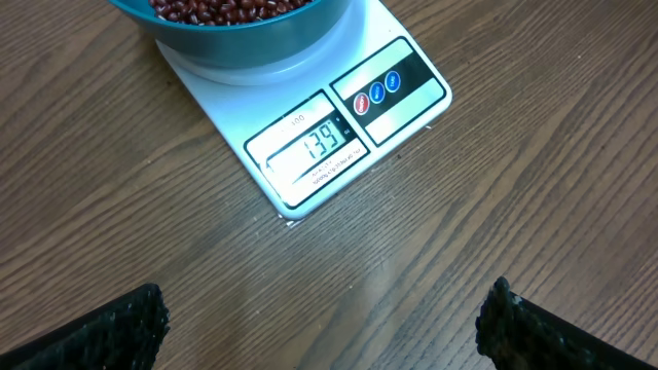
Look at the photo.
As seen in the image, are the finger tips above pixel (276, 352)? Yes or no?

Yes

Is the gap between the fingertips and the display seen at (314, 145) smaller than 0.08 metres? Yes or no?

No

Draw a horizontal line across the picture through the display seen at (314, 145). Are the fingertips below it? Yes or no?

Yes

